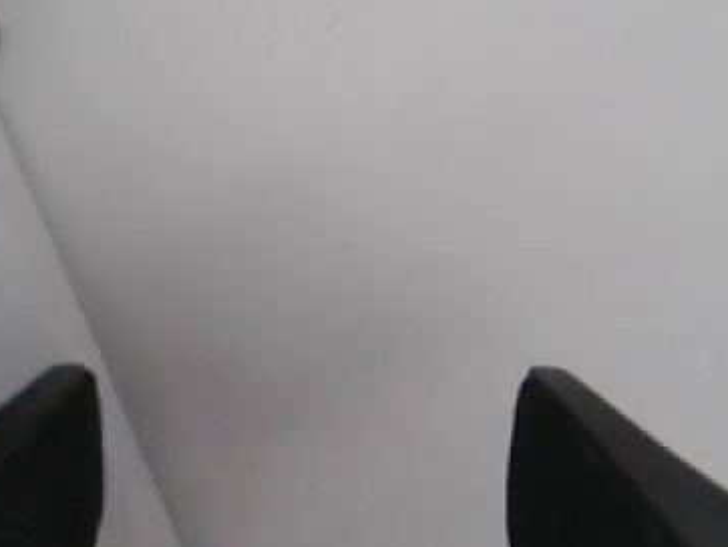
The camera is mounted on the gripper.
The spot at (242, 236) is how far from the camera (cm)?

Around 22.0 cm.

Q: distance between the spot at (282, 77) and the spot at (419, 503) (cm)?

Straight line: 9.8 cm.

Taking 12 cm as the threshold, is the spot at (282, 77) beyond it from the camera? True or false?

true

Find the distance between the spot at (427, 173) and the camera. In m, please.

It's 0.217 m away.

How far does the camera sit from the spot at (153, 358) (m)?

Looks like 0.217 m.

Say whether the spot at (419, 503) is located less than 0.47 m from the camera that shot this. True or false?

true

